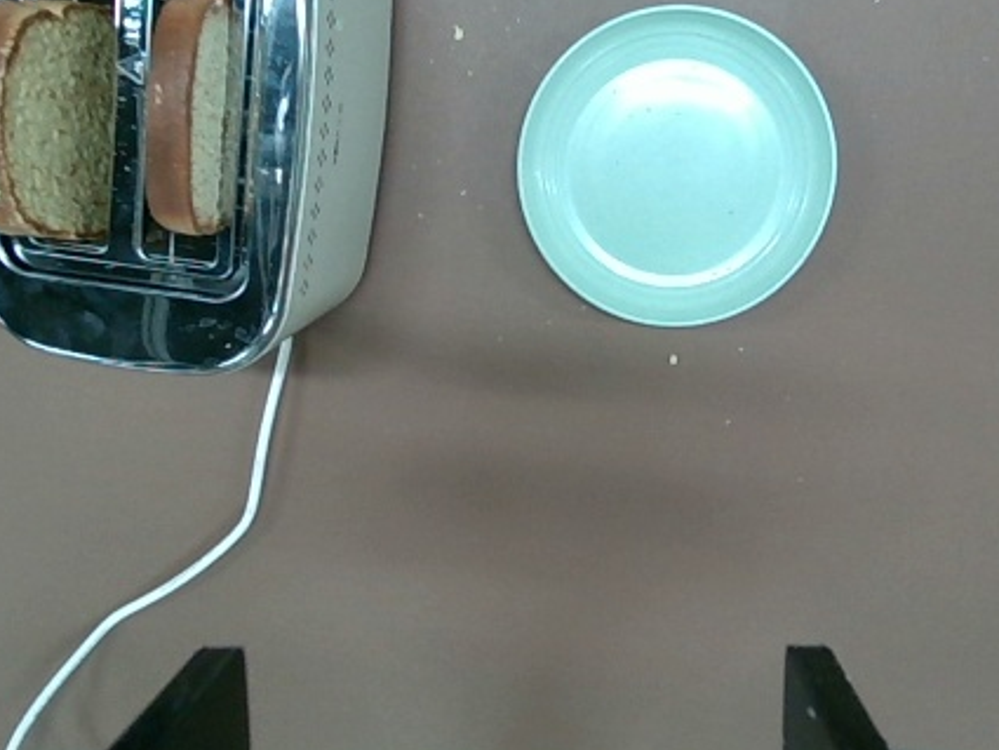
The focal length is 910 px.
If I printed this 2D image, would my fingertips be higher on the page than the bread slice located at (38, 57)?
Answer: No.
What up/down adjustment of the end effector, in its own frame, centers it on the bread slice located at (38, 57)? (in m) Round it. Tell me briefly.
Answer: It's 0.15 meters up.
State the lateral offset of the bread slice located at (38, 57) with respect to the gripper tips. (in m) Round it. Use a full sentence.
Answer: Centering the tool tip on the bread slice located at (38, 57) calls for a sideways translation of 0.22 meters to the left.
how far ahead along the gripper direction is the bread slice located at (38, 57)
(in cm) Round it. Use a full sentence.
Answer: For the fingertips to be even with the bread slice located at (38, 57), the arm must advance 23 centimeters.
